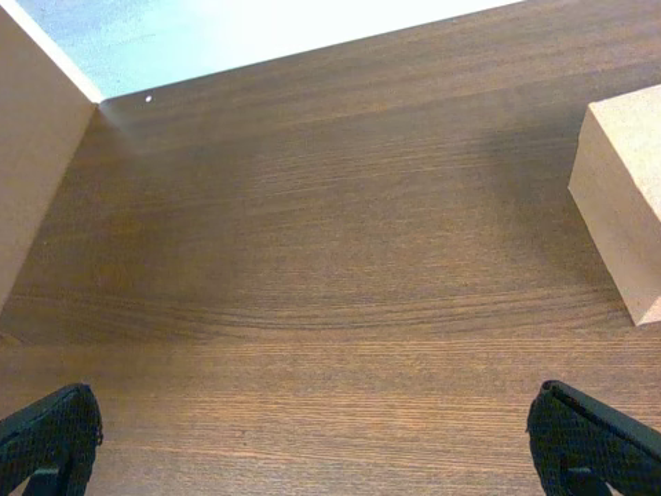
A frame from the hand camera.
Along the optical axis, the spot at [44, 120] is offset behind the spot at [86, 356] by 0.166 m.
Along the optical axis, the spot at [620, 28] is offset behind the spot at [550, 181] by 0.070 m.
Along the optical axis, the spot at [408, 32] is offset behind the spot at [357, 371] by 0.213 m.
